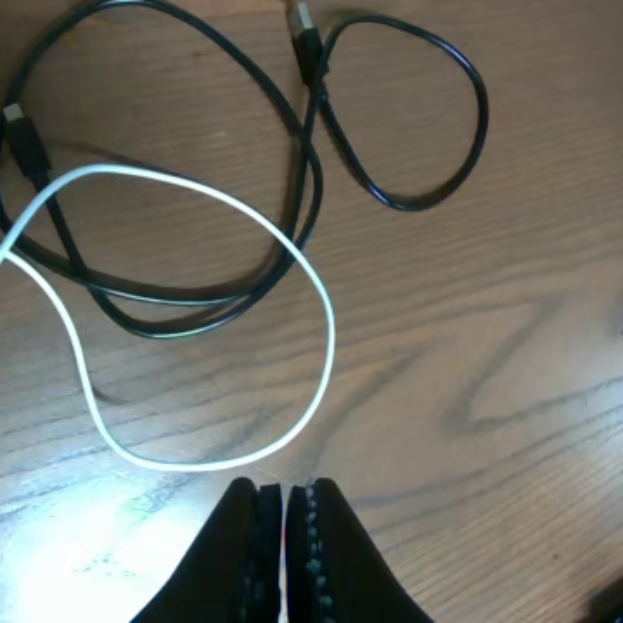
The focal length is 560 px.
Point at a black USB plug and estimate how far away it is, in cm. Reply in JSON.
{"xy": [21, 135], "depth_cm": 21.3}
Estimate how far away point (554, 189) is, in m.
0.337
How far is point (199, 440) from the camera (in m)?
0.250
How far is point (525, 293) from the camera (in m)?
0.328
